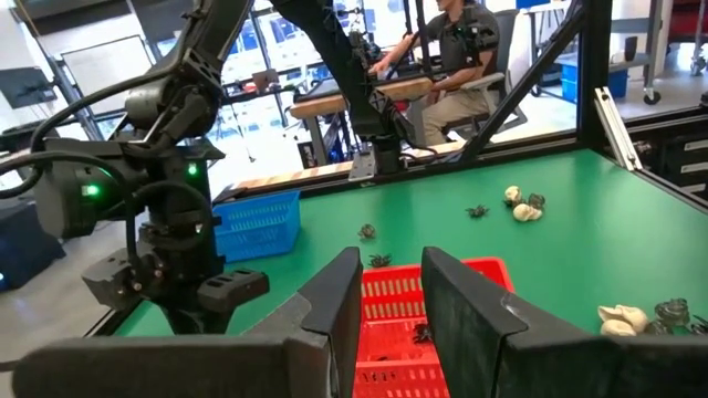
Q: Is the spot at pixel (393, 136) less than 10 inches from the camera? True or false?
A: false
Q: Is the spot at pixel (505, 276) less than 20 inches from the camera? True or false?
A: true
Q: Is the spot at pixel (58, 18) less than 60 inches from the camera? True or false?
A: false
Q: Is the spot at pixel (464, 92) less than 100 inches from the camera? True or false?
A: true
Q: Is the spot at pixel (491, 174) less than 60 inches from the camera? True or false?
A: true
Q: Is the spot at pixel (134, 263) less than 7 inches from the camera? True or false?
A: false
